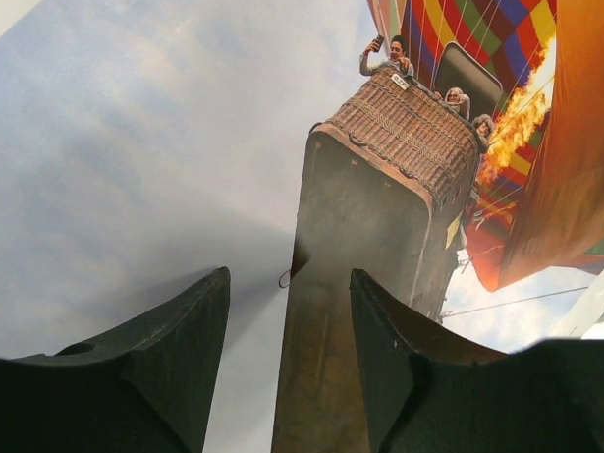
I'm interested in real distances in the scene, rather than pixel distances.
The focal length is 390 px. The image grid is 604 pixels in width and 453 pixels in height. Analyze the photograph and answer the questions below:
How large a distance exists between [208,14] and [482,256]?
0.190 meters

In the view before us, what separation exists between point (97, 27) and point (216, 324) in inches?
3.96

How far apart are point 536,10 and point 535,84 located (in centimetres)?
3.8

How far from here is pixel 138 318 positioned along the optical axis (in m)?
0.095

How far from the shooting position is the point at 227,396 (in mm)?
160

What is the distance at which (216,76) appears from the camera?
0.134 metres

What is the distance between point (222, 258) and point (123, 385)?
0.084m

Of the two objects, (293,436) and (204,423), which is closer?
(204,423)

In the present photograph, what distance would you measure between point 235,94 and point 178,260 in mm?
63

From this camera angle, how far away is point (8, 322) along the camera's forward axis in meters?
0.121

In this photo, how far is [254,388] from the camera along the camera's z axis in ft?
0.542

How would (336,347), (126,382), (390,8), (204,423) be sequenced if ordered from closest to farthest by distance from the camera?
1. (126,382)
2. (204,423)
3. (390,8)
4. (336,347)

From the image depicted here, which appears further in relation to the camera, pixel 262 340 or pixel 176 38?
pixel 262 340

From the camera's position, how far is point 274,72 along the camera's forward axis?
0.469 ft

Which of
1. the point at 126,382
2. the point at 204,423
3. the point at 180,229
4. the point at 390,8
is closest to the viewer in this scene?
the point at 126,382

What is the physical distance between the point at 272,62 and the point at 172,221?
0.069m

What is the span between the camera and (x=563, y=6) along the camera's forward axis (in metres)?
0.210

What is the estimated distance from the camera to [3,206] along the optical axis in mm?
115

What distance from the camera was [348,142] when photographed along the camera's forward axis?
0.164m

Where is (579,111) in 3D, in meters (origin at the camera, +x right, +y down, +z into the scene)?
(0.180, -0.075, 0.246)

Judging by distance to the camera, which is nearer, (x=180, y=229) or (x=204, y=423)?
(x=204, y=423)

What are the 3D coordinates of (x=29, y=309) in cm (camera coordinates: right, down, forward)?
(-8.8, 2.7, 12.3)

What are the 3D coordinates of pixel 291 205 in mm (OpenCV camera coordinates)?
(-4, -8, 157)
